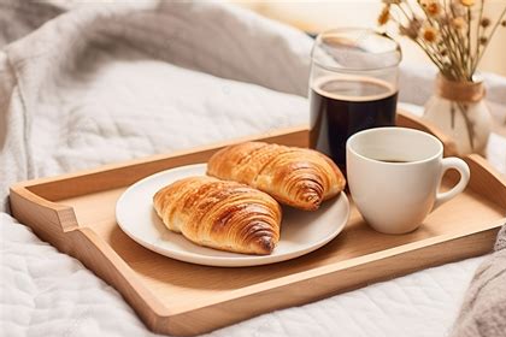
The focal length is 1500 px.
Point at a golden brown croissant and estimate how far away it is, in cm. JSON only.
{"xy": [281, 172], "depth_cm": 133.1}
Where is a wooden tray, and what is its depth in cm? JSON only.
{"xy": [248, 287], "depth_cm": 121.5}
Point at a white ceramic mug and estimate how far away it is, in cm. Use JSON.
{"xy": [399, 178], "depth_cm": 131.2}
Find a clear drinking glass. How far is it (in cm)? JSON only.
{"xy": [351, 87], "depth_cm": 145.0}
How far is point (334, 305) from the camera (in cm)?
121.4
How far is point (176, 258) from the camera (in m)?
1.275
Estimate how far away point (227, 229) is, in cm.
126.7
